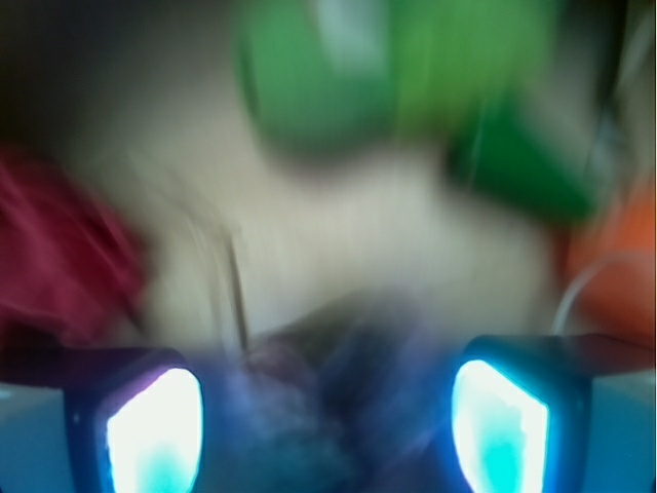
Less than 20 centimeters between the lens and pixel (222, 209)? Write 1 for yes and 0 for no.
1

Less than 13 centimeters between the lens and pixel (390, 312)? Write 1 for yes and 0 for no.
1

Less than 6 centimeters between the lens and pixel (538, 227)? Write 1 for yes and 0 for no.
0

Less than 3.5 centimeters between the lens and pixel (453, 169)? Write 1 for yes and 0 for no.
0

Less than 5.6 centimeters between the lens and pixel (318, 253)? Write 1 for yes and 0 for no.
0

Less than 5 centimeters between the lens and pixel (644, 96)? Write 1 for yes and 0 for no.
0

